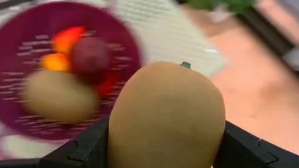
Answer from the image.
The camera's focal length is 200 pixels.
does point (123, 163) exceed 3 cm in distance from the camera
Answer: Yes
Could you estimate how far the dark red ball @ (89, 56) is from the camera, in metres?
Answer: 0.166 m or so.
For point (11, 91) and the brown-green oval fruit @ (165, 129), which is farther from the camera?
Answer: Point (11, 91) is further away.
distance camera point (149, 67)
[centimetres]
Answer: Maybe 8.8 cm.
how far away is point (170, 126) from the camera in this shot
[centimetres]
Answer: The camera is 7.6 cm from point (170, 126).
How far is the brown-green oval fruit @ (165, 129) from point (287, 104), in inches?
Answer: I get 20.3 in.
